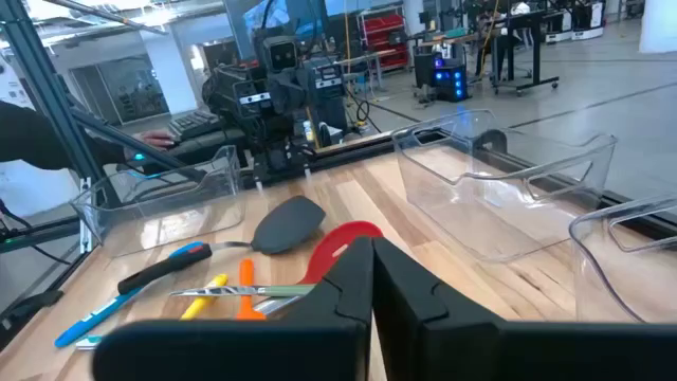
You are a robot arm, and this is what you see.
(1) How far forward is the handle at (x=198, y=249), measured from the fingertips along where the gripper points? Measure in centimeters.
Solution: Approximately 31.2cm.
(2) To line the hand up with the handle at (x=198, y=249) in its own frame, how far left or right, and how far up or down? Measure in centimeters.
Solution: It's 20.3cm to the left and 18.2cm down.
